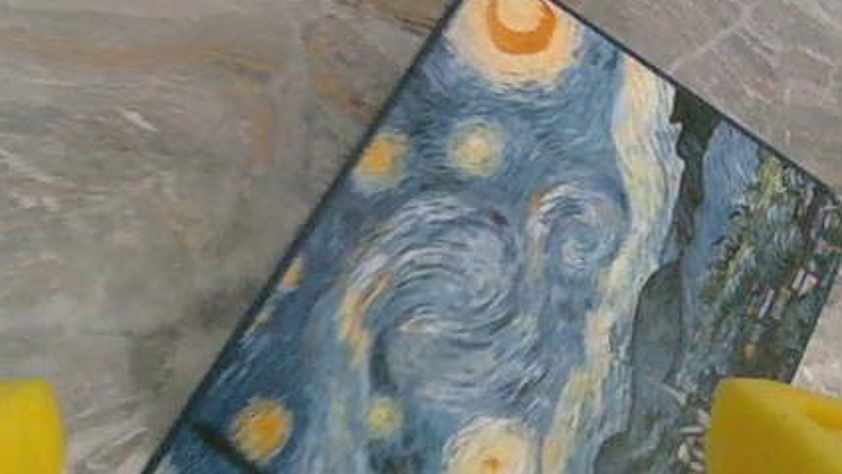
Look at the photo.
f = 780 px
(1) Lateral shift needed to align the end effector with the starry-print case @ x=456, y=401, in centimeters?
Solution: 2 right
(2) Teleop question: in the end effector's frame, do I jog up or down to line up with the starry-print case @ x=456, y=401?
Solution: down
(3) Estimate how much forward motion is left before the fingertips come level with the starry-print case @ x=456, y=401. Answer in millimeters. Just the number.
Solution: 71
